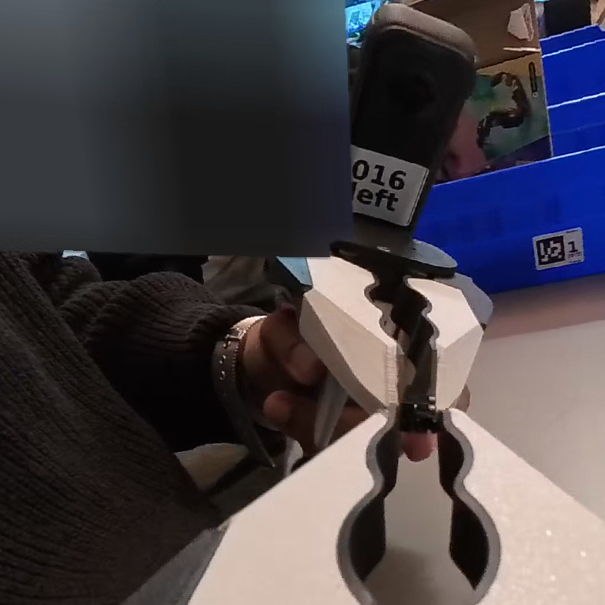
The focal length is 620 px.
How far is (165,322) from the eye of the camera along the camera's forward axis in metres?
0.365

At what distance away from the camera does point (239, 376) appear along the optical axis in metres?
0.321

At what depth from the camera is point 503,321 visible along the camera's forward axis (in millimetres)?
500

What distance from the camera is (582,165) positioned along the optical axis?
1.588 feet

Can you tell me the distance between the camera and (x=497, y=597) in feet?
0.235

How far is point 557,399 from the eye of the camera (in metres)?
0.375
